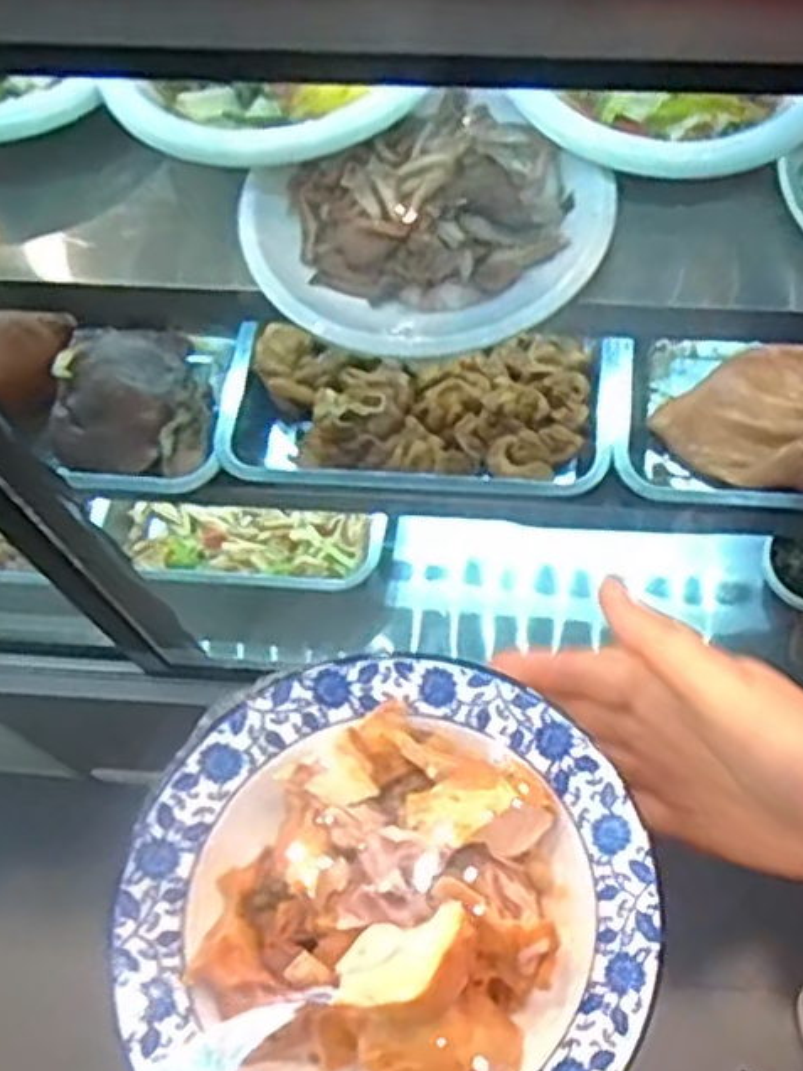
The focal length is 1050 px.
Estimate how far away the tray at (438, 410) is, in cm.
82.6
